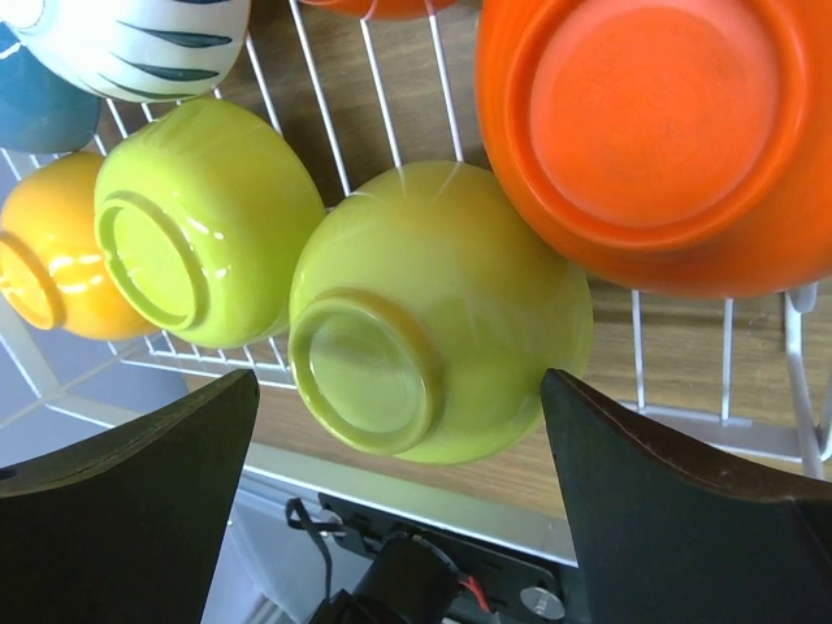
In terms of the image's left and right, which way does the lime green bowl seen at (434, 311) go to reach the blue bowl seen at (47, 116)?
left
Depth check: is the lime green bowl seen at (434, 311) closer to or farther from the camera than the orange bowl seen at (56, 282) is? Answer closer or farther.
closer
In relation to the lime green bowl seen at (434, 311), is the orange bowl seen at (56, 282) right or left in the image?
left
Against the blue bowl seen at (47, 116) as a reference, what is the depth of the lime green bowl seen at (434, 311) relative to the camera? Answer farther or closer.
closer
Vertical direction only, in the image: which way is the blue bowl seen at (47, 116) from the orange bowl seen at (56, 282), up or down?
up
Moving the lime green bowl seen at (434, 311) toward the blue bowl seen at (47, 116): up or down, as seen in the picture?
up
